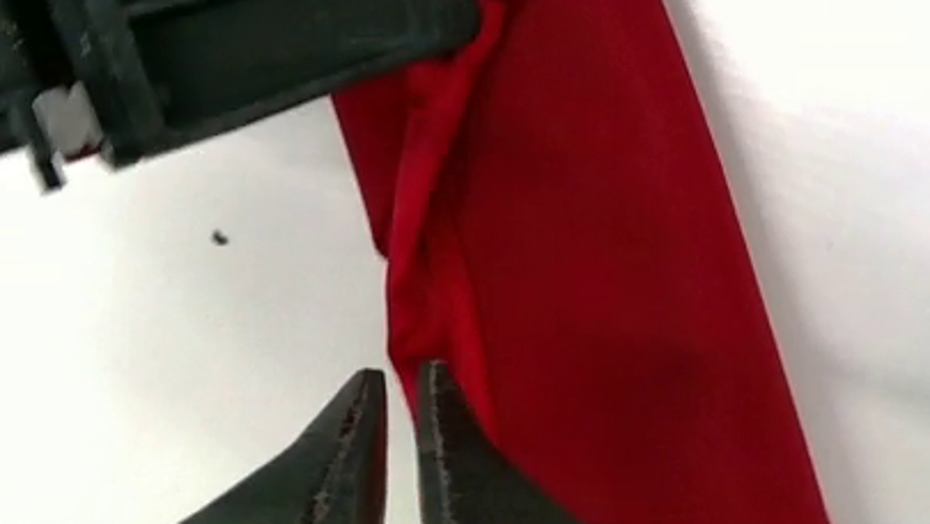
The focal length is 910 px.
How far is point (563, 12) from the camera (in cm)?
18.6
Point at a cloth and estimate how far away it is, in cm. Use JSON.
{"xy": [554, 224], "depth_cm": 20.4}
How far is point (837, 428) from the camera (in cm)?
18.6
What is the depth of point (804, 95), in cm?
17.6
